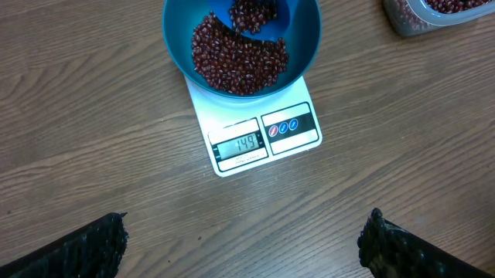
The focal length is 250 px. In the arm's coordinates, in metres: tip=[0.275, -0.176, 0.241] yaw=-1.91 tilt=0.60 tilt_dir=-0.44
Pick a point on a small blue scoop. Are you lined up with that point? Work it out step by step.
Small blue scoop: pixel (277, 25)
Where the gripper would land if lowered vertically: (234, 190)
Gap right in the picture ≈ 0.047 m
Gap up in the picture ≈ 0.203 m
Picture right, in the arm's axes = (cos(yaw), sin(yaw)) = (cos(-1.91), sin(-1.91)) = (-0.333, -0.943)
Picture up, in the arm's axes = (-sin(yaw), cos(yaw)) = (0.943, -0.333)
Move = gap right × picture right + gap up × picture up = 0.047 × (-0.333, -0.943) + 0.203 × (0.943, -0.333) = (0.176, -0.112) m
Target = tip + move = (0.275, -0.176) + (0.176, -0.112) = (0.451, -0.288) m
Distance to move = √(0.176² + (-0.112)²) = 0.209 m
Lined up (within 0.02 m)? 0.209 ≥ 0.02, so no
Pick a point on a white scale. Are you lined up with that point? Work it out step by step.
White scale: pixel (258, 130)
Where the gripper would land if lowered vertically: (234, 190)
Gap right in the picture ≈ 0.031 m
Gap up in the picture ≈ 0.081 m
Picture right, in the arm's axes = (cos(yaw), sin(yaw)) = (cos(-1.91), sin(-1.91)) = (-0.333, -0.943)
Picture up, in the arm's axes = (-sin(yaw), cos(yaw)) = (0.943, -0.333)
Move = gap right × picture right + gap up × picture up = 0.031 × (-0.333, -0.943) + 0.081 × (0.943, -0.333) = (0.066, -0.056) m
Target = tip + move = (0.275, -0.176) + (0.066, -0.056) = (0.341, -0.232) m
Distance to move = √(0.066² + (-0.056)²) = 0.087 m
Lined up (within 0.02 m)? 0.087 ≥ 0.02, so no
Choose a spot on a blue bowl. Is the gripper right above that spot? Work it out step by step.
Blue bowl: pixel (184, 11)
Where the gripper would land if lowered vertically: (234, 190)
Gap right in the picture ≈ -0.064 m
Gap up in the picture ≈ 0.209 m
Picture right, in the arm's axes = (cos(yaw), sin(yaw)) = (cos(-1.91), sin(-1.91)) = (-0.333, -0.943)
Picture up, in the arm's axes = (-sin(yaw), cos(yaw)) = (0.943, -0.333)
Move = gap right × picture right + gap up × picture up = -0.064 × (-0.333, -0.943) + 0.209 × (0.943, -0.333) = (0.218, -0.009) m
Target = tip + move = (0.275, -0.176) + (0.218, -0.009) = (0.493, -0.185) m
Distance to move = √(0.218² + (-0.009)²) = 0.218 m
Lined up (within 0.02 m)? 0.218 ≥ 0.02, so no
